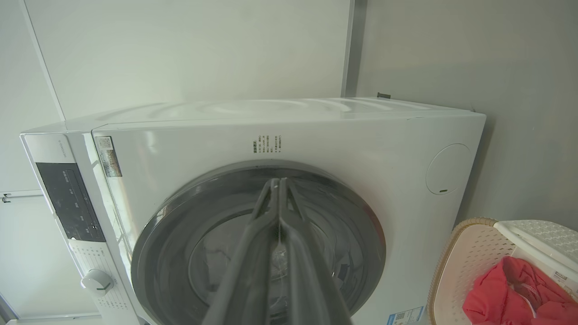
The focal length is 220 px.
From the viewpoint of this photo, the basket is 25.7 cm away.
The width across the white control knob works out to 5.7 cm.
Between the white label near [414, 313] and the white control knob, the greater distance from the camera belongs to the white label.
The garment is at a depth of 37.6 cm.
